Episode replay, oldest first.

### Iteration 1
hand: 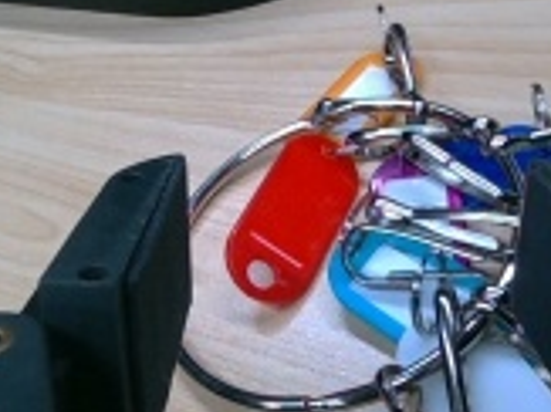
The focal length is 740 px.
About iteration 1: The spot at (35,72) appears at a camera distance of 26.2 cm.

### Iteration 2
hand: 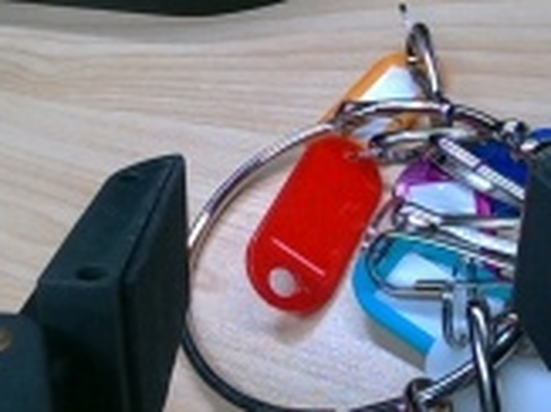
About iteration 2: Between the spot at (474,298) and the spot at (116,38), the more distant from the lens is the spot at (116,38).

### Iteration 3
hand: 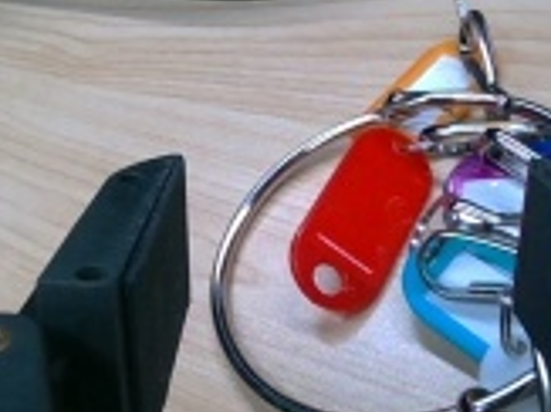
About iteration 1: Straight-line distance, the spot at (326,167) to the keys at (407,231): 2.9 cm.
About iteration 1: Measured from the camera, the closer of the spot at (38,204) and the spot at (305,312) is the spot at (305,312).
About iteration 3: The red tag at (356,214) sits 15.8 cm from the camera.
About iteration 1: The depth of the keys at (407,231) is 16.3 cm.
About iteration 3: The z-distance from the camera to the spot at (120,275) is 7.4 cm.
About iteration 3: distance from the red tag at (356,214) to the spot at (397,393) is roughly 3.8 cm
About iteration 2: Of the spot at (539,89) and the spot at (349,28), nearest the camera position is the spot at (539,89).
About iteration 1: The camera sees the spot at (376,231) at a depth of 16.4 cm.
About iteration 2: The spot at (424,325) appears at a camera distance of 14.9 cm.
